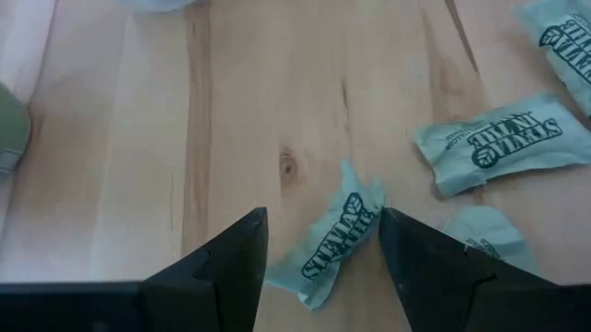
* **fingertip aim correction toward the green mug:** Left by 15 centimetres; up by 3 centimetres.
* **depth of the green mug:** 15 centimetres.
